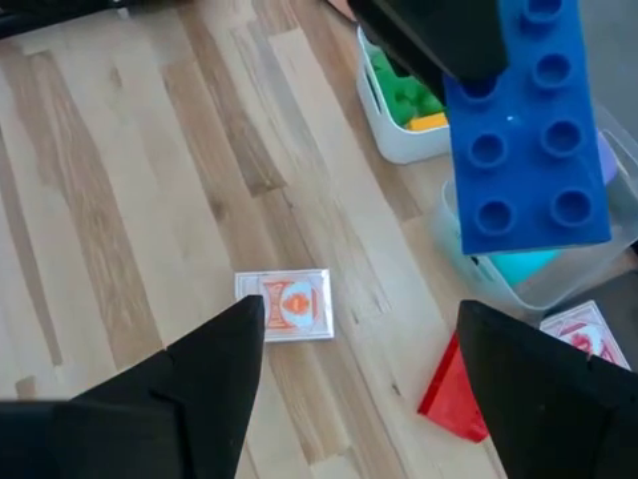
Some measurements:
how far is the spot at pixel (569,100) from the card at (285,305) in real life approximately 33.7 cm
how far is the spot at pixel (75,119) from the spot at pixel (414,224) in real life approximately 38.7 cm
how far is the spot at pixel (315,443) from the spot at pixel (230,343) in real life approximately 35.8 cm
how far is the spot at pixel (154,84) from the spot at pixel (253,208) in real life approximately 18.9 cm
